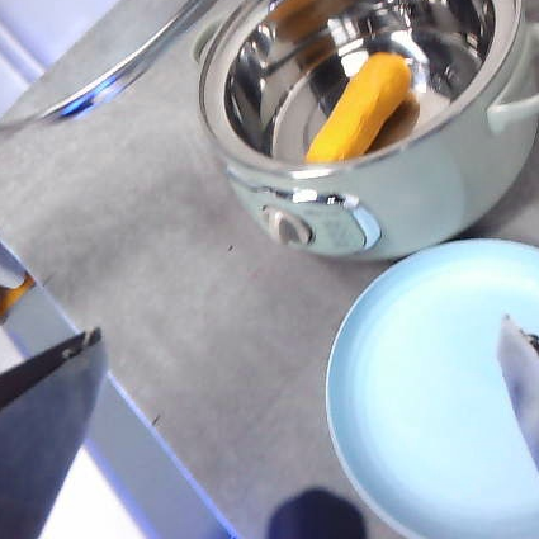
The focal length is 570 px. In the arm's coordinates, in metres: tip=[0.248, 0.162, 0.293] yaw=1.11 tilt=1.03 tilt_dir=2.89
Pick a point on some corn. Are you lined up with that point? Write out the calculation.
Corn: at (362, 108)
Spot straight below the gripper: (446, 529)
Offset right in the image ≈ -0.017 m
Offset up in the image ≈ 0.274 m
Image right, in the arm's axes = (cos(yaw), sin(yaw)) = (cos(1.11), sin(1.11)) = (0.445, 0.896)
Image up, in the arm's axes = (-sin(yaw), cos(yaw)) = (-0.896, 0.445)
Move = offset right · image right + offset up · image up = -0.017 · (0.445, 0.896) + 0.274 · (-0.896, 0.445) = (-0.253, 0.107) m
New position = tip + move = (0.248, 0.162) + (-0.253, 0.107) = (-0.005, 0.269) m
Distance to move = √((-0.253)² + 0.107²) = 0.275 m
Lined up (within 0.02 m)? 0.275 ≥ 0.02, so no
